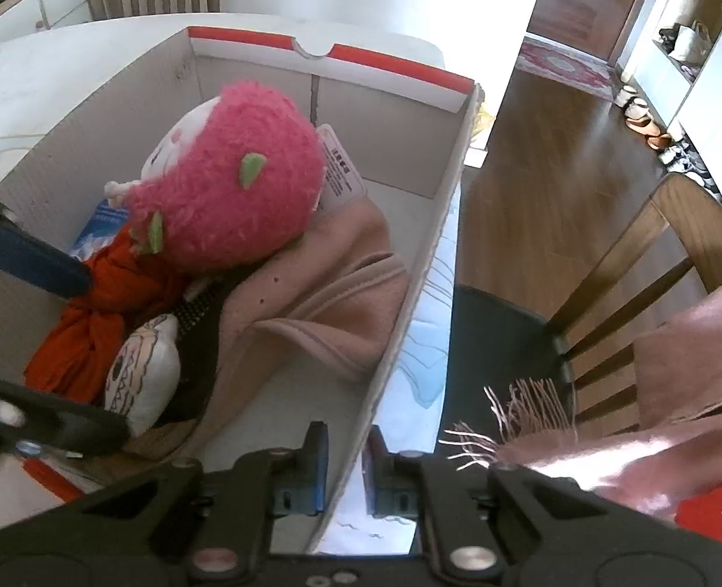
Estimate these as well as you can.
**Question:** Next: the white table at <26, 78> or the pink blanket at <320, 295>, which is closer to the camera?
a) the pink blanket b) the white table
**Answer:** a)

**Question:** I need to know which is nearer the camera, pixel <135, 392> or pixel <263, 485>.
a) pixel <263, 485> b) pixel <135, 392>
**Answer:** a)

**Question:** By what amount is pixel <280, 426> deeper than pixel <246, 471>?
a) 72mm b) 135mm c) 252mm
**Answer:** b)

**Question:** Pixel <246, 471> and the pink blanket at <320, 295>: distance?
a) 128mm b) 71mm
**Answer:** a)

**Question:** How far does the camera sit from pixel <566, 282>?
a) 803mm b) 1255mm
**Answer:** b)

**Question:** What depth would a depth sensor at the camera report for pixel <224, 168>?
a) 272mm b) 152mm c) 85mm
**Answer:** b)

